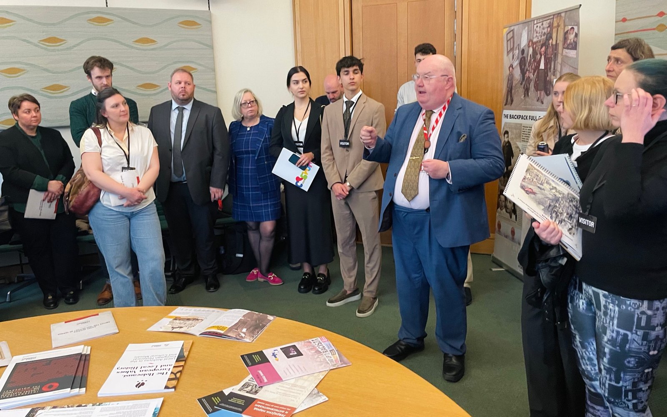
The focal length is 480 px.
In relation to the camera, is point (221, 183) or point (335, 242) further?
point (335, 242)

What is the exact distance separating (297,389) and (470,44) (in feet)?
13.5

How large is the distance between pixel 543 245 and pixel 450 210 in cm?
66

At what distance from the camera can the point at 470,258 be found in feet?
12.5

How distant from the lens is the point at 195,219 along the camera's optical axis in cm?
403

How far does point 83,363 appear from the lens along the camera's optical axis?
4.72 feet

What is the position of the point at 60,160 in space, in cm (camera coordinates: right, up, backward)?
(-227, 39, -398)

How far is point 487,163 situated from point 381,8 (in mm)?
3136

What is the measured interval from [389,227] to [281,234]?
7.76 feet

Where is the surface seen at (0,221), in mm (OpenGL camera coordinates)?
(-2604, -101, -3752)

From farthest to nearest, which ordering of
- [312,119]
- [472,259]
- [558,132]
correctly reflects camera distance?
1. [472,259]
2. [312,119]
3. [558,132]

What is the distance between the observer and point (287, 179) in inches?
150

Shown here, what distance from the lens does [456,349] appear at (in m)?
2.61

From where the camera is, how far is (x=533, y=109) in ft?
12.5

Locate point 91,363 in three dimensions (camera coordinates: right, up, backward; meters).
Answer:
(-0.73, -0.47, -1.45)

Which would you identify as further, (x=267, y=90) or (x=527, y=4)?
(x=267, y=90)

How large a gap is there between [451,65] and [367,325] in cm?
179

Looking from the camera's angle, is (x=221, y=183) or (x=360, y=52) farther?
(x=360, y=52)

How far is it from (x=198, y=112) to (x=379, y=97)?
2.02 m

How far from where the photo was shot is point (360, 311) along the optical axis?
3.44 m

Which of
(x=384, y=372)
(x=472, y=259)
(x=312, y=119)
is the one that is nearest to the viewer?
(x=384, y=372)

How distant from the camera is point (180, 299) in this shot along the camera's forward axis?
3.92 metres

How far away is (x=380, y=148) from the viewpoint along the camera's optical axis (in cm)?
262
